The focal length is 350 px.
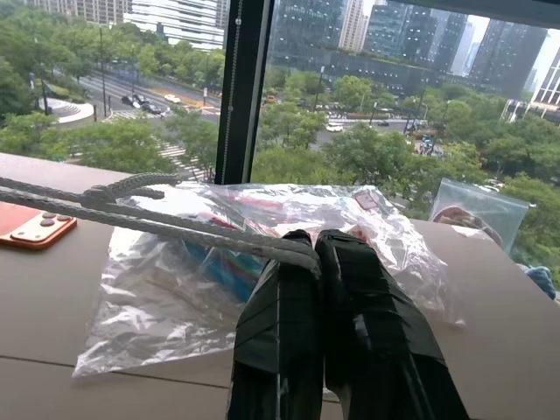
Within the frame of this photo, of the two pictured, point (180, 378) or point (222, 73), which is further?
point (222, 73)

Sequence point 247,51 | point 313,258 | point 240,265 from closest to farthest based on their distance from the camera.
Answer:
point 313,258 → point 240,265 → point 247,51

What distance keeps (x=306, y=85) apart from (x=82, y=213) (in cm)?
87.5

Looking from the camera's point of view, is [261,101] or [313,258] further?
[261,101]

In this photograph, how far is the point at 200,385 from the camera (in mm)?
263

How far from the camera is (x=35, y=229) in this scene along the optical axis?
1.309ft

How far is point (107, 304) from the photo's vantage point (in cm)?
31.6

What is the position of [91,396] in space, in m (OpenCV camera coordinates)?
(-0.132, 0.133, 0.244)

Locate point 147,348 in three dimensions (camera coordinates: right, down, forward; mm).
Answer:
(-106, 114, 284)

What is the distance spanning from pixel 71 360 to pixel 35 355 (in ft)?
0.091

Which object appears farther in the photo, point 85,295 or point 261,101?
point 261,101

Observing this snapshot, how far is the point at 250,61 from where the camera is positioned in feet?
2.588

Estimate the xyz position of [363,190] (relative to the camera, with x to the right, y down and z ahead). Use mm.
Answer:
(144, -33, 571)

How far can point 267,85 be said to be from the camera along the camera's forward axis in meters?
0.872

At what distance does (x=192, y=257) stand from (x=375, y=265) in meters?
0.312

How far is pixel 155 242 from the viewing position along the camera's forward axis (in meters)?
0.380

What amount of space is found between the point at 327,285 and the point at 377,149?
944mm

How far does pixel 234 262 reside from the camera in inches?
13.70

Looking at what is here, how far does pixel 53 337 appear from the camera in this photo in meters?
0.281

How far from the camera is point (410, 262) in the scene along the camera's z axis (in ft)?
1.325

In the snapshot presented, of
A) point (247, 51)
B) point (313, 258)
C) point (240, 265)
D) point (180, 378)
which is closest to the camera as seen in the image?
point (313, 258)

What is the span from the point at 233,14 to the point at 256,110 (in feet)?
0.725

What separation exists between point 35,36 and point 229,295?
3.084 ft
